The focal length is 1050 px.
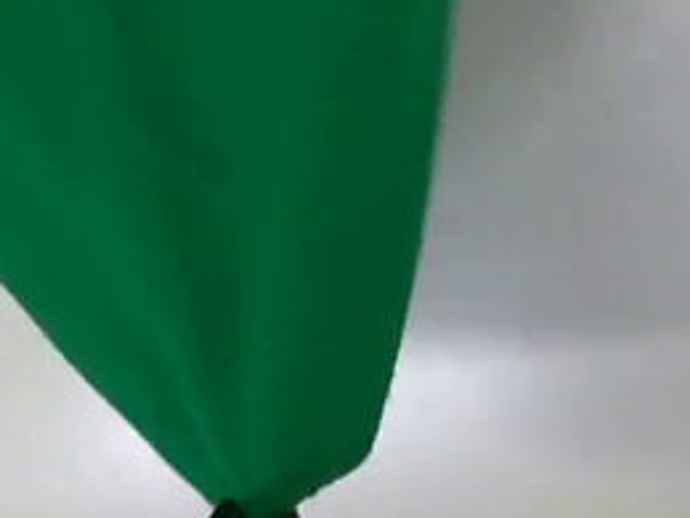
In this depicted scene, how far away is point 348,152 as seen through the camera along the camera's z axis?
246mm

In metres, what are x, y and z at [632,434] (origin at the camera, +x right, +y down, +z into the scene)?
(0.074, 0.045, 0.268)

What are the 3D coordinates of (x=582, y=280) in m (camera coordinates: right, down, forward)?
(0.058, 0.006, 0.257)

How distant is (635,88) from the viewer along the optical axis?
0.794ft

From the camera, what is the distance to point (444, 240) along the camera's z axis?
0.853ft

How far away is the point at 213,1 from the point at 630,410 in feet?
0.467

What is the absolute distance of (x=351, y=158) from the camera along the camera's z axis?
246mm

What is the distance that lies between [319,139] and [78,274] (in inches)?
2.91

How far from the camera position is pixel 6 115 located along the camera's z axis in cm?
25.6

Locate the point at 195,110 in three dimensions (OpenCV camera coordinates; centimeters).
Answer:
(-3.5, -3.4, 24.5)

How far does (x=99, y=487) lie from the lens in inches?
11.83

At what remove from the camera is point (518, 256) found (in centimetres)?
25.8

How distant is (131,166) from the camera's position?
0.822ft

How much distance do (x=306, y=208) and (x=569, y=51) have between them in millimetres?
68

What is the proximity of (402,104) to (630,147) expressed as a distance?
0.174 feet

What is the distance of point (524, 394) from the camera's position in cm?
26.9
